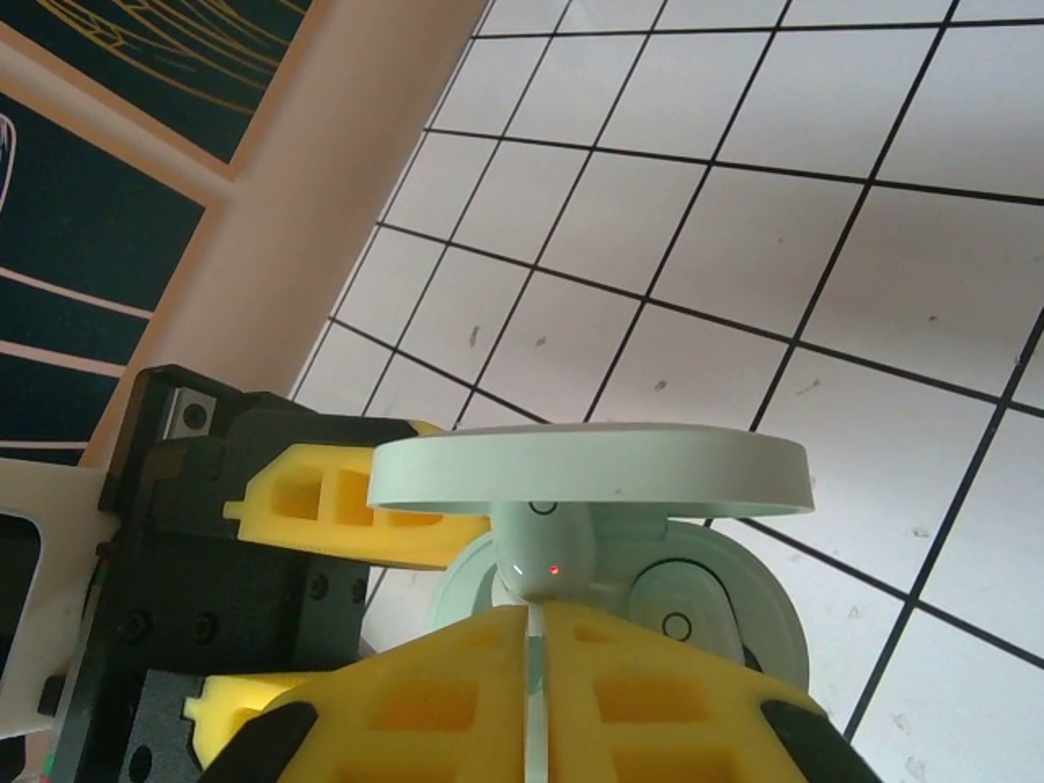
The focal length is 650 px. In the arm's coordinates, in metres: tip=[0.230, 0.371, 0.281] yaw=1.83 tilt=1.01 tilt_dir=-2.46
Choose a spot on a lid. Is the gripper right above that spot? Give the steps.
Lid: pixel (588, 473)
Going straight down, the gripper lands at: (853, 665)
Error right in the picture ≈ 0.020 m, after correcting for the viewing angle (in raw pixels, the point is left of the landing spot)
Error up in the picture ≈ 0.015 m
Picture right, in the arm's axes = (cos(yaw), sin(yaw)) = (cos(1.83), sin(1.83)) = (-0.256, 0.967)
Picture up, in the arm's axes = (-sin(yaw), cos(yaw)) = (-0.967, -0.256)
Move = error right × picture right + error up × picture up = 0.020 × (-0.256, 0.967) + 0.015 × (-0.967, -0.256) = (-0.020, 0.015) m
Target = tip + move = (0.230, 0.371) + (-0.020, 0.015) = (0.210, 0.386) m
Distance to move = √((-0.020)² + 0.015²) = 0.025 m
Lined up (within 0.02 m)? 0.025 ≥ 0.02, so no
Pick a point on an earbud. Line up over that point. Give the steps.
Earbud: pixel (547, 552)
Going straight down, the gripper lands at: (853, 665)
Error right in the picture ≈ 0.005 m, after correcting for the viewing angle (in raw pixels, the point is left of the landing spot)
Error up in the picture ≈ 0.010 m
Picture right, in the arm's axes = (cos(yaw), sin(yaw)) = (cos(1.83), sin(1.83)) = (-0.256, 0.967)
Picture up, in the arm's axes = (-sin(yaw), cos(yaw)) = (-0.967, -0.256)
Move = error right × picture right + error up × picture up = 0.005 × (-0.256, 0.967) + 0.010 × (-0.967, -0.256) = (-0.011, 0.002) m
Target = tip + move = (0.230, 0.371) + (-0.011, 0.002) = (0.219, 0.373) m
Distance to move = √((-0.011)² + 0.002²) = 0.011 m
Lined up before moving (within 0.02 m)? 0.011 < 0.02, so yes
